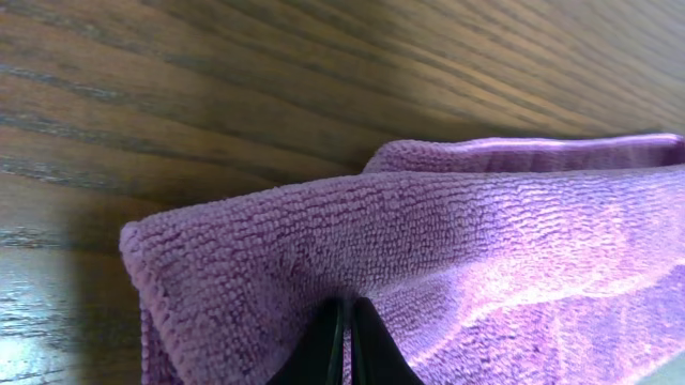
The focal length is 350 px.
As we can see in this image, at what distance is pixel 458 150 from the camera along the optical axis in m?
0.117

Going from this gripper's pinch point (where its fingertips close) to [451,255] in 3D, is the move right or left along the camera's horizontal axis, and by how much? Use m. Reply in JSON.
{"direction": "right", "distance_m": 0.033}

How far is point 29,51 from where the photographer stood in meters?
0.072

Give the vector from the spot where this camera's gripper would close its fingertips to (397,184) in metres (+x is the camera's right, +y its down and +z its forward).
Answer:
(0.016, -0.036, 0.001)

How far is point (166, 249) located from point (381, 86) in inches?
3.09

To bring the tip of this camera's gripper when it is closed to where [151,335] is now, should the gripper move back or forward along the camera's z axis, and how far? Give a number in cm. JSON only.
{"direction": "back", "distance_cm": 1.8}

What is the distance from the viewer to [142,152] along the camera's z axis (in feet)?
0.271

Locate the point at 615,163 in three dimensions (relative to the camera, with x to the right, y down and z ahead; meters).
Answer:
(0.130, -0.014, 0.164)

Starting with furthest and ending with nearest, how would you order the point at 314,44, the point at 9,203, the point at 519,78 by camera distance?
the point at 519,78
the point at 314,44
the point at 9,203

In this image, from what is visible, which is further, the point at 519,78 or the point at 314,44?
the point at 519,78

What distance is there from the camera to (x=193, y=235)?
0.247 ft

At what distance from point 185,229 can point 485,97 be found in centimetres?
11.6

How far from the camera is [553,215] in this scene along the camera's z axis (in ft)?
0.396

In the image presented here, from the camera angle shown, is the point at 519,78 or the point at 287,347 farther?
the point at 519,78

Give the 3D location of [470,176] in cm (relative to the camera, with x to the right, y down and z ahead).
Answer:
(3.9, -0.5, 10.9)

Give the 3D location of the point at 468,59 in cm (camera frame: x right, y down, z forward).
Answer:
(4.6, -5.0, 12.9)

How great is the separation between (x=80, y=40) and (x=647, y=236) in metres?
0.210

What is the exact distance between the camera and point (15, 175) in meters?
0.072

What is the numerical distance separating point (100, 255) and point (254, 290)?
37mm

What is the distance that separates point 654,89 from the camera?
195mm

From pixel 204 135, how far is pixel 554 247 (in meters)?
0.122

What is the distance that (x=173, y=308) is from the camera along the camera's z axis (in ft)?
0.242

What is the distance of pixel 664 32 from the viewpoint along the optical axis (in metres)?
0.195

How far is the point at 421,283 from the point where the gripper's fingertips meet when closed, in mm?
27

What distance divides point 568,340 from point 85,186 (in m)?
0.187

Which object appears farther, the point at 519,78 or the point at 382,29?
the point at 519,78

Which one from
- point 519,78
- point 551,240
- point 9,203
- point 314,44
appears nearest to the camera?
point 9,203
